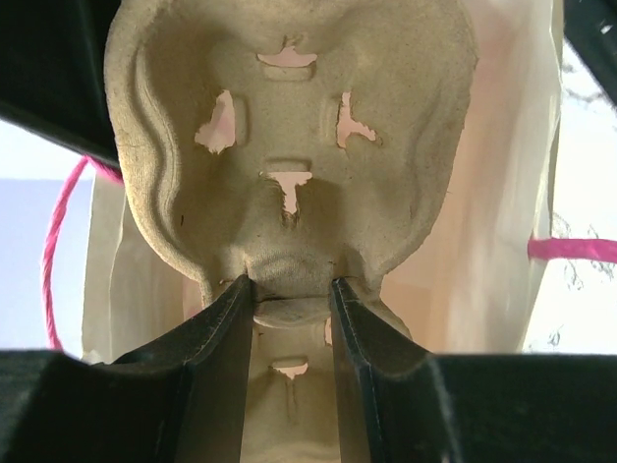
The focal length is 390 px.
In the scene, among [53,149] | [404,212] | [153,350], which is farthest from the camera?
[53,149]

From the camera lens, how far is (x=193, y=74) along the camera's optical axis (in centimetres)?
12.0

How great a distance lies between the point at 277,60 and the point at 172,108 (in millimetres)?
41

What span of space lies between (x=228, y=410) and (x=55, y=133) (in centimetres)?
8.4

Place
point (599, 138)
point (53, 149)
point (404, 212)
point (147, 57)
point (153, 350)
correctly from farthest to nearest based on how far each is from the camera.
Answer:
point (53, 149) > point (599, 138) > point (404, 212) > point (147, 57) > point (153, 350)

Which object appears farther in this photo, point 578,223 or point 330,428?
point 578,223

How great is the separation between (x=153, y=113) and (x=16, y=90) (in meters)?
0.032

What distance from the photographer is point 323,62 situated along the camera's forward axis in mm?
129

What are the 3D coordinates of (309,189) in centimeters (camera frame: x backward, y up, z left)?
(-15.0, 1.6, -0.1)

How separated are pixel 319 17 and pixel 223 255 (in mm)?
83

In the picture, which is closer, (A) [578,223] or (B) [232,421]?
(B) [232,421]

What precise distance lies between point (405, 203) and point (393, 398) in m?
0.092

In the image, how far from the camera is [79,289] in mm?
652

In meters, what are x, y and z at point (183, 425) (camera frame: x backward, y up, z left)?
(-0.064, -0.033, 0.021)

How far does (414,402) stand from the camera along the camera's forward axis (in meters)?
0.046

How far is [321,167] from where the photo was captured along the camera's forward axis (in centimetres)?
14.9

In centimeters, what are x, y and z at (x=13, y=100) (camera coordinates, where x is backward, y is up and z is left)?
(-8.8, 3.0, 6.8)

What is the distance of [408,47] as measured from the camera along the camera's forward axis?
11.3 centimetres

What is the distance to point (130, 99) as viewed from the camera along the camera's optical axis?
10.6cm

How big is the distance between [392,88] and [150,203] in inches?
3.33

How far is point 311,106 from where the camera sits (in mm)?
139

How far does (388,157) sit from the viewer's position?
13.1cm

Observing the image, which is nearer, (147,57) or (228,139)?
(147,57)
